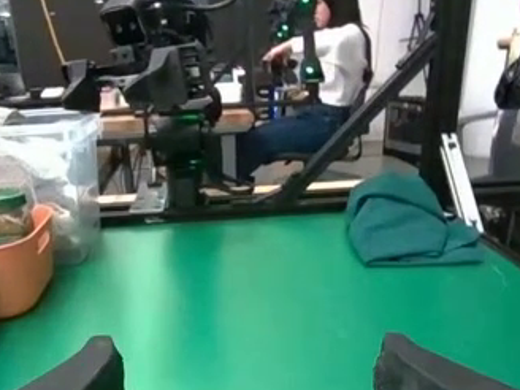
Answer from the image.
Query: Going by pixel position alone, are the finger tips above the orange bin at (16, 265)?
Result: No.
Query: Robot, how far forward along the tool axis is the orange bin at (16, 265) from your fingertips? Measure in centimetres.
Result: The orange bin at (16, 265) is 38.7 centimetres ahead.
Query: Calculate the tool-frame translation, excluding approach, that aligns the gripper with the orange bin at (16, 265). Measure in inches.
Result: You'd move 7.7 inches to the left and 4.4 inches down.
